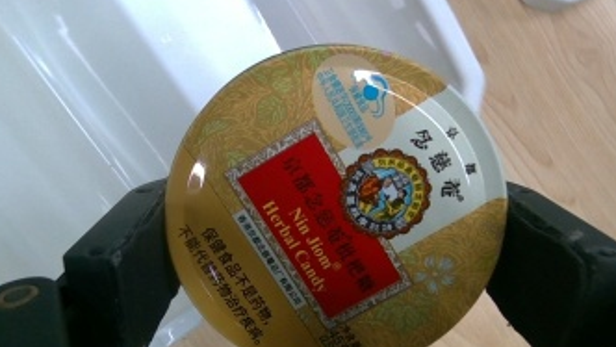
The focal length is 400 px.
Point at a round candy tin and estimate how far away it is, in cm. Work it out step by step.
Pixel: (336, 184)
Opposite edges: (166, 209), (505, 209)
Apparent size = 505 - 166 = 339 px
Physical size ≈ 6.4 cm
Distance from the camera = focal length · physical size / apparent size = 400 · 6.4 / 339 = 7.6 cm
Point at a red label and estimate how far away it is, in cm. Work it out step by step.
Pixel: (342, 264)
Opposite edges: (276, 157), (362, 300)
Apparent size = √((362 - 276)² + (300 - 157)²) = 167 px
Physical size ≈ 3.2 cm
Distance from the camera = focal length · physical size / apparent size = 400 · 3.2 / 167 = 7.7 cm
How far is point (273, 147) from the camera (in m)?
0.072
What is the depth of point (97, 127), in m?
0.247
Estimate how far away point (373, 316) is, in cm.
7.9
